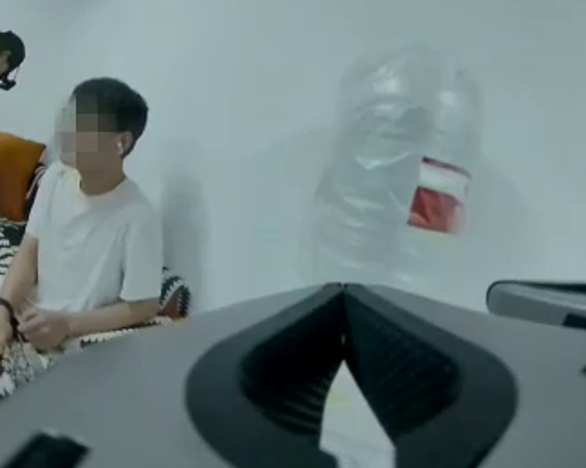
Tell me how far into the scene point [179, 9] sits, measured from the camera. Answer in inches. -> about 36.0 inches
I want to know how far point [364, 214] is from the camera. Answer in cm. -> about 37.1 centimeters
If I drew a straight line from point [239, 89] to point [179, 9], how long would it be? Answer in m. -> about 0.611 meters
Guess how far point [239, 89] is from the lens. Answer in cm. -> about 79.4 centimeters
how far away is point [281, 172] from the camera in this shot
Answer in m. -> about 0.751 meters
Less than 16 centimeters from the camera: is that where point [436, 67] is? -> nope
